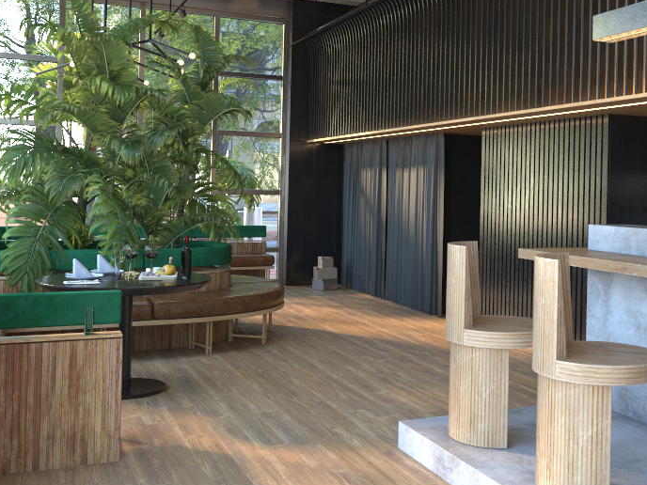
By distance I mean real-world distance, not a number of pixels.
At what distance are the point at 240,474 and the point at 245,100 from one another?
830cm

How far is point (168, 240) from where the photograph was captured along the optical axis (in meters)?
7.95

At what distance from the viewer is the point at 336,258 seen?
12.2m

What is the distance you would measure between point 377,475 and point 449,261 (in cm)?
109

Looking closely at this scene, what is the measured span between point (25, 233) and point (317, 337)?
262cm

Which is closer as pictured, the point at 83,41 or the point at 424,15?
the point at 83,41

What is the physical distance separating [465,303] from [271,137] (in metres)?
8.30

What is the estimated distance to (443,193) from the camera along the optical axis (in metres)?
8.99

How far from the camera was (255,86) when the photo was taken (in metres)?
11.9

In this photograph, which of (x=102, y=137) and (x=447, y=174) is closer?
(x=102, y=137)

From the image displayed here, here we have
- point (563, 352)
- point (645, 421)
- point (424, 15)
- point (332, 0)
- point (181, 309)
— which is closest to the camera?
point (563, 352)

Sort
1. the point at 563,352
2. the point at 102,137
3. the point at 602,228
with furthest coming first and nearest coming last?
the point at 102,137
the point at 602,228
the point at 563,352

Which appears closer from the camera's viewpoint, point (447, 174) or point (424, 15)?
point (424, 15)

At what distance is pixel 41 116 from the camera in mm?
7231

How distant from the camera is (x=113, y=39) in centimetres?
743

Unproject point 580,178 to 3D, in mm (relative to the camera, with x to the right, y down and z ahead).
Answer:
(2123, -527, 6699)

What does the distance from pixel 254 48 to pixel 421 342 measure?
5887 mm

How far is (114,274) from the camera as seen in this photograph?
6.08 metres

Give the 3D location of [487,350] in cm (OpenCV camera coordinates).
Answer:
(79, 52, 400)

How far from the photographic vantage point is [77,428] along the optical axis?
14.3 ft

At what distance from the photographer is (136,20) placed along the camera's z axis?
8.12 m

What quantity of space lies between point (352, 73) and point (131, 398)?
583cm

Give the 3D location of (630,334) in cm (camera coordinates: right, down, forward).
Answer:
(170, 52, 451)
